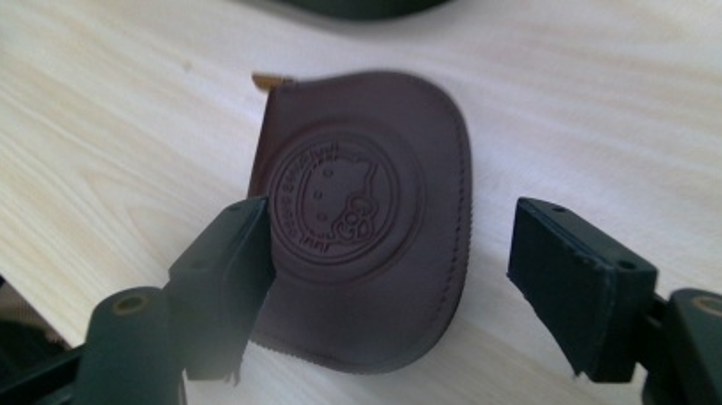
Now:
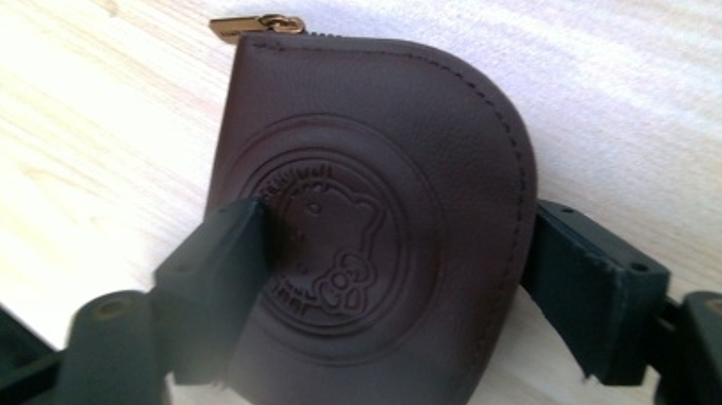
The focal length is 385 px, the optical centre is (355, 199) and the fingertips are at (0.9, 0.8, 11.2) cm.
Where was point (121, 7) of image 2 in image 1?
[193, 65]
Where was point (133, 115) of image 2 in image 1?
[188, 133]
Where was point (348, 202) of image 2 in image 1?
[352, 163]
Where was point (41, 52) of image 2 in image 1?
[127, 92]
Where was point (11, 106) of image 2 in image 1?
[89, 128]
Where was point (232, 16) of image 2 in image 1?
[266, 73]
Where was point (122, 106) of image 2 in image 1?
[181, 127]
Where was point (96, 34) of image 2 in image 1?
[172, 81]
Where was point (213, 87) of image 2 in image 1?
[253, 115]
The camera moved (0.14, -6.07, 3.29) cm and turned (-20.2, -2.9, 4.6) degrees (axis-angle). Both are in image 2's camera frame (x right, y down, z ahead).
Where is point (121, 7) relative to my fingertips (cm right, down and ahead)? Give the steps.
In image 1: (193, 65)
Lens distortion: small
Without the rotation = (193, 65) rotated by (20.2, 2.9, -4.6) degrees = (166, -94)
Shift in y = -94 − 7 = -101 px
Pixels from centre = -94 − 199 = -293 px
Depth = (focal length × move down − pixels from centre × move ahead) / shift = (385 × (-6.07) − (-293) × 3.29) / (-101) = (-2336.95 − (-963.97)) / (-101) = -1372.98 / (-101) = 13.6 cm
Right of the camera = (x − centre x) × depth / focal length = (121 − 355) × 13.6 / 385 = -8.3 cm
Down from the camera = (y − centre y) × depth / focal length = (7 − 199) × 13.6 / 385 = -6.8 cm
From the fingertips = (right, down, depth) − fingertips = (-8.3, -6.8, 13.6) − (0.9, 0.8, 11.2) = (-9.2, -7.6, 2.4) cm
Between the fingers? no
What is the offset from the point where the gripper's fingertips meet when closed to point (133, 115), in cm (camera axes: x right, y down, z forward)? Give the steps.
In image 1: (188, 133)
Lens distortion: small
Without the rotation = (188, 133) rotated by (20.2, 2.9, -4.6) degrees = (180, -4)
Shift in y = -4 − 115 = -119 px
Pixels from centre = -4 − 199 = -203 px
Depth = (focal length × move down − pixels from centre × move ahead) / shift = (385 × (-6.07) − (-203) × 3.29) / (-119) = (-2336.95 − (-667.87)) / (-119) = -1669.08 / (-119) = 14.0 cm
Right of the camera = (x − centre x) × depth / focal length = (133 − 355) × 14.0 / 385 = -8.1 cm
Down from the camera = (y − centre y) × depth / focal length = (115 − 199) × 14.0 / 385 = -3.1 cm
From the fingertips = (right, down, depth) − fingertips = (-8.1, -3.1, 14.0) − (0.9, 0.8, 11.2) = (-9.0, -3.9, 2.8) cm
Between the fingers? no
